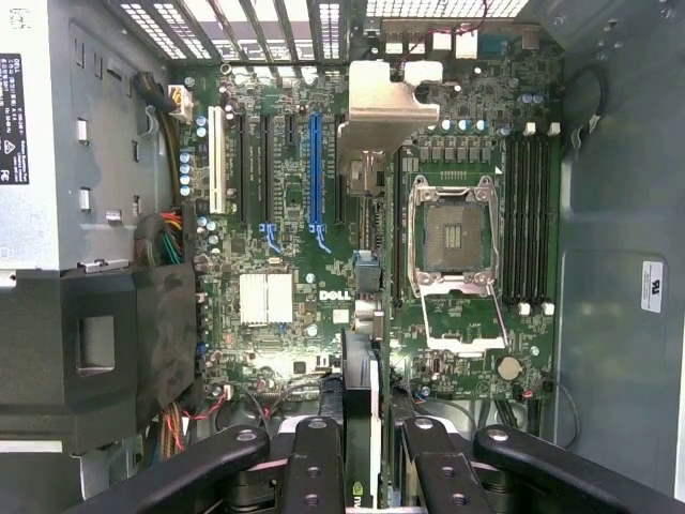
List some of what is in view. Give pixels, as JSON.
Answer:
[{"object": "thin dark gpu card", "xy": [361, 418]}]

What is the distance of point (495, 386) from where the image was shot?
14.46 inches

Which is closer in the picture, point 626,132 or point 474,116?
point 626,132

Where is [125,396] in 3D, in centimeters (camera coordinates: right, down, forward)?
(-12.6, 7.8, 24.3)

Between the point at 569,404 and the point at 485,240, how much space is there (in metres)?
0.151

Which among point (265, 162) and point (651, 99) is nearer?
point (651, 99)

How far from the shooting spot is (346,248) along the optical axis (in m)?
0.358

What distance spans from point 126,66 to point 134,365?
19.7 centimetres

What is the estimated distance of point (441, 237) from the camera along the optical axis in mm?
356

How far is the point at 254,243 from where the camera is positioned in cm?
35.8

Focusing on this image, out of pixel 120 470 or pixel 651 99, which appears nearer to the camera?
pixel 651 99

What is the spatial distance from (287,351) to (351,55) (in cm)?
25.4

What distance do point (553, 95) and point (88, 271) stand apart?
0.368 meters

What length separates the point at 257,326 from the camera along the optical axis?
35.9 cm

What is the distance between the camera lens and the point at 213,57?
333mm

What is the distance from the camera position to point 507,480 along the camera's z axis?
9.4 cm

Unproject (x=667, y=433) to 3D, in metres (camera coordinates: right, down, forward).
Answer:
(0.180, 0.095, 0.231)

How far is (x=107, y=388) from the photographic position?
0.770 feet
